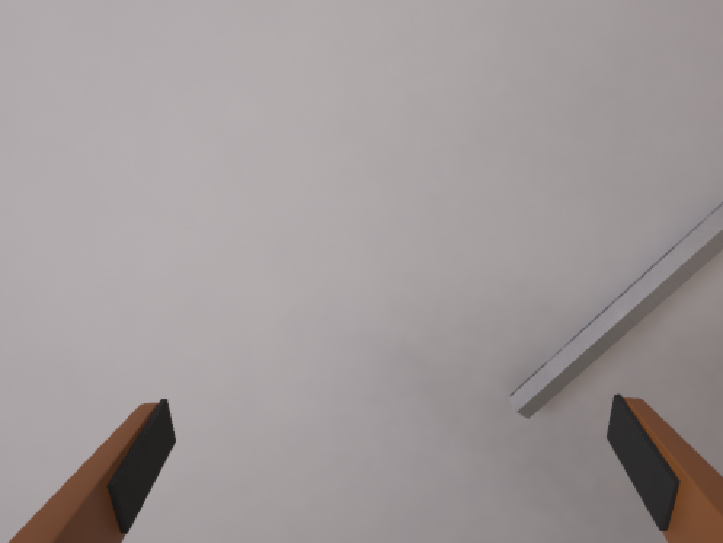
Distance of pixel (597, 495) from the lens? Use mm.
160
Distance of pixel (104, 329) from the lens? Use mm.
141
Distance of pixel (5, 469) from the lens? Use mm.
163
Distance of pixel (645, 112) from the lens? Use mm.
112
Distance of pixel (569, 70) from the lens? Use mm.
109
